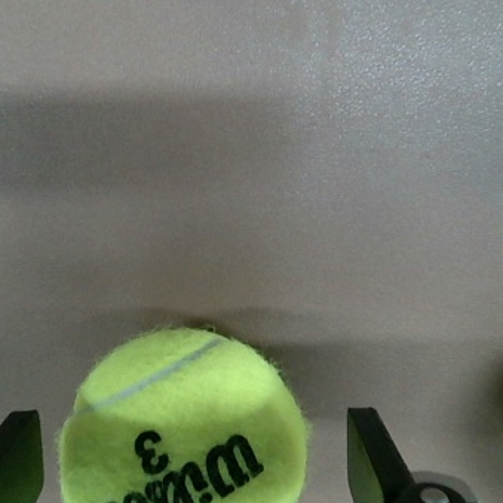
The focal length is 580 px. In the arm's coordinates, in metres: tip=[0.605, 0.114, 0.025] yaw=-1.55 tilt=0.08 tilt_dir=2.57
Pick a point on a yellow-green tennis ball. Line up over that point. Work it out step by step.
Yellow-green tennis ball: at (183, 448)
Going straight down, the gripper lands at: (194, 425)
Gap right in the image ≈ 0.000 m
Gap up in the image ≈ 0.009 m (measured parallel to the ground, though from here the point appears below the landing spot)
Image right, in the arm's axes = (cos(yaw), sin(yaw)) = (cos(-1.55), sin(-1.55)) = (0.021, -1.000)
Image up, in the arm's axes = (-sin(yaw), cos(yaw)) = (1.000, 0.021)
Move = gap right × image right + gap up × image up = 0.000 × (0.021, -1.000) + 0.009 × (1.000, 0.021) = (0.009, 0.000) m
Target = tip + move = (0.605, 0.114) + (0.009, 0.000) = (0.614, 0.114) m
Distance to move = √(0.009² + 0.000²) = 0.009 m
Lined up before the move (within 0.02 m)? 0.009 < 0.02, so yes
